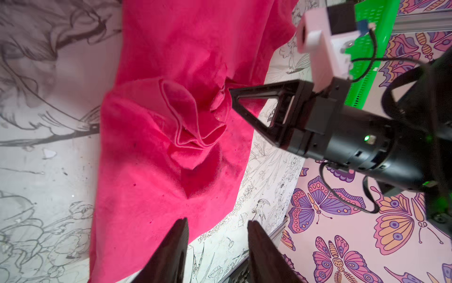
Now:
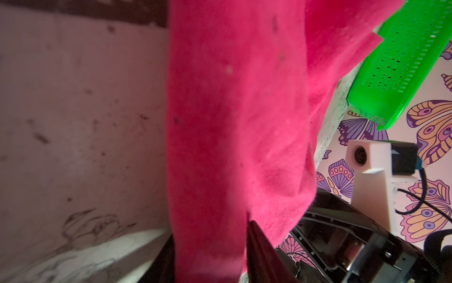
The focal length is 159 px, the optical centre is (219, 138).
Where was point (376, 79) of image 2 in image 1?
hidden
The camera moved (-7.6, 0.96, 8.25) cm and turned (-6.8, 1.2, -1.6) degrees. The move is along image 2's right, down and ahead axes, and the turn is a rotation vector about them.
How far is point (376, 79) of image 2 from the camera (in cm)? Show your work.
Match in image 1: hidden, so can't triangulate
Depth by eye ≈ 33.2 cm
